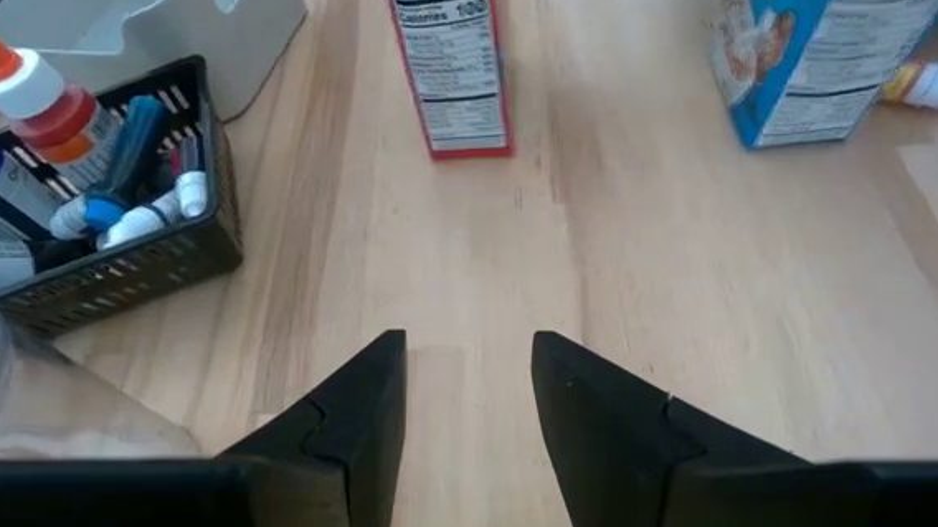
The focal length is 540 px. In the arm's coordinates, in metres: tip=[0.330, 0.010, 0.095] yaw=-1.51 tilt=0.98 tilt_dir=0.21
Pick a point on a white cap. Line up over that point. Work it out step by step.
White cap: pixel (28, 93)
Going straight down, the gripper lands at: (513, 478)
Gap right in the picture ≈ -0.175 m
Gap up in the picture ≈ 0.133 m
Picture right, in the arm's axes = (cos(yaw), sin(yaw)) = (cos(-1.51), sin(-1.51)) = (0.061, -0.998)
Picture up, in the arm's axes = (-sin(yaw), cos(yaw)) = (0.998, 0.061)
Move = gap right × picture right + gap up × picture up = -0.175 × (0.061, -0.998) + 0.133 × (0.998, 0.061) = (0.122, 0.183) m
Goal = tip + move = (0.330, 0.010) + (0.122, 0.183) = (0.452, 0.193) m
Distance to move = √(0.122² + 0.183²) = 0.220 m
Lined up before the move (within 0.02 m)? 0.220 ≥ 0.02, so no
